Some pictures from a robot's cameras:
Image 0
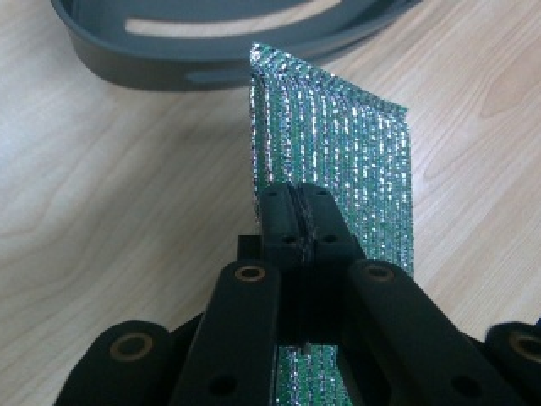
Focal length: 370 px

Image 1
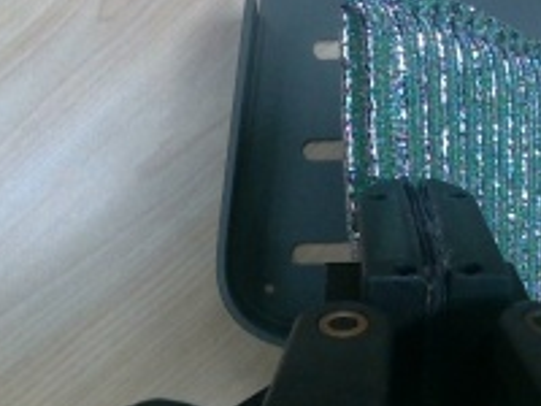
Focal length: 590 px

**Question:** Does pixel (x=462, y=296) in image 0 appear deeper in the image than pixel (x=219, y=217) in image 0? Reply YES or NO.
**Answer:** YES

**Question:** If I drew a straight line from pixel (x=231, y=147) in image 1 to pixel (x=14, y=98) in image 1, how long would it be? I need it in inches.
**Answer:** 4 in

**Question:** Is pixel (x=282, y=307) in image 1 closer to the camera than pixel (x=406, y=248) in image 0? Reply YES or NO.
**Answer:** NO

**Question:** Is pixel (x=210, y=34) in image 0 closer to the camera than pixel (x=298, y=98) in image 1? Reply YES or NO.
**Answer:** YES

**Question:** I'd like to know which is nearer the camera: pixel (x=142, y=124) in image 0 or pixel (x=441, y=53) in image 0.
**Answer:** pixel (x=142, y=124) in image 0

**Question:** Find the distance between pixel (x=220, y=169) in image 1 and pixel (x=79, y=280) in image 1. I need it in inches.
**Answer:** 3 in

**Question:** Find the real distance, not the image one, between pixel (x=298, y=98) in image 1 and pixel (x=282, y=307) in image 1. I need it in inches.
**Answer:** 3 in

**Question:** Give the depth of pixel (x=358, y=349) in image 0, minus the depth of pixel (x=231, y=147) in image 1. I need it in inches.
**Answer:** -5 in

